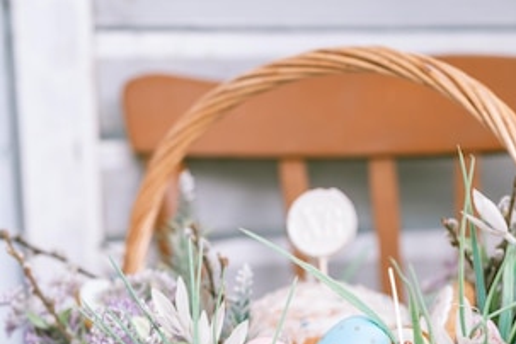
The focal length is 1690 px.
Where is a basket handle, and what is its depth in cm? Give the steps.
Location: (327, 67)
Opposite edges: (154, 152), (504, 104)
Size in pixels = √((504 - 154)² + (152 - 104)²) = 353 px
True size ≈ 21.4 cm
Distance from the camera = focal length × true size / size in pixels = 1690 × 21.4 / 353 = 102.5 cm
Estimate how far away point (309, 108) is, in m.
1.366
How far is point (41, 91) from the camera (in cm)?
135.8
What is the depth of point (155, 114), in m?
1.348
